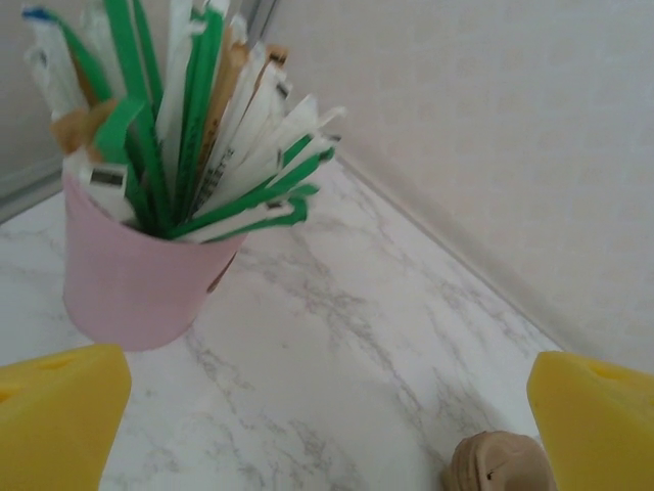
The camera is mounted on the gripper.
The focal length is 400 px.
Question: What depth does the camera see pixel (34,349) at?
Answer: 0.280 m.

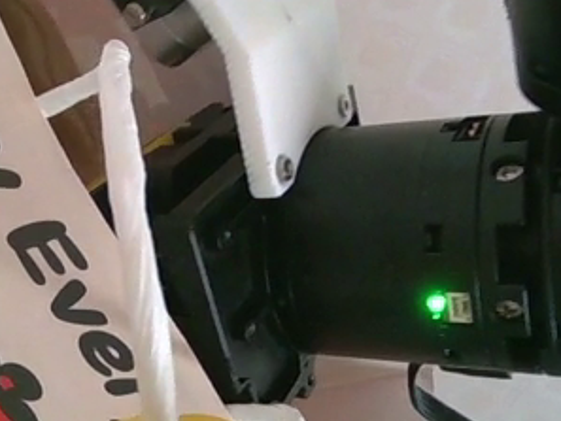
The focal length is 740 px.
Question: What depth does the camera see pixel (220,265) at?
Answer: 0.152 m.

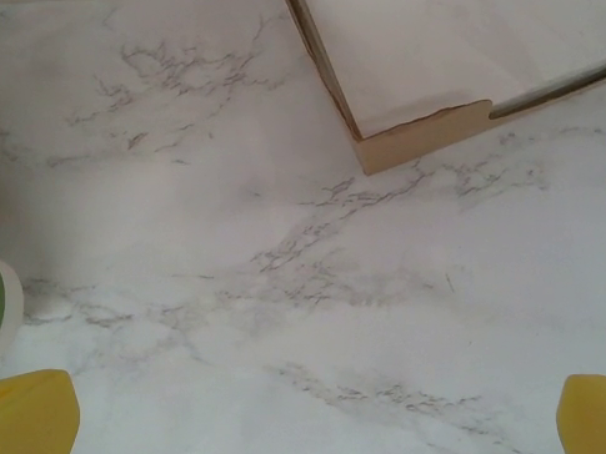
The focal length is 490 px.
Question: What depth does the camera see pixel (165,216) at?
Answer: 0.291 m.

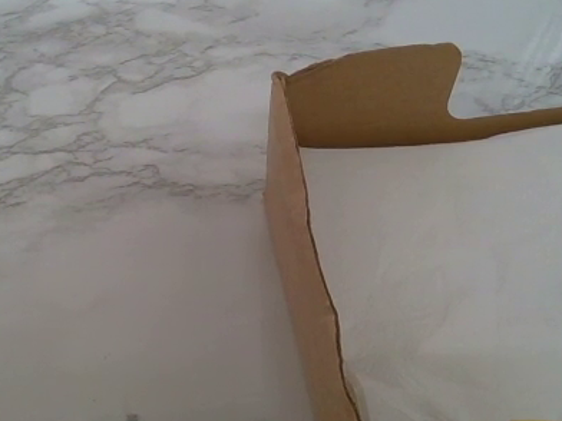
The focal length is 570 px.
Question: What depth does the camera see pixel (349,59) at?
Answer: 0.173 m.

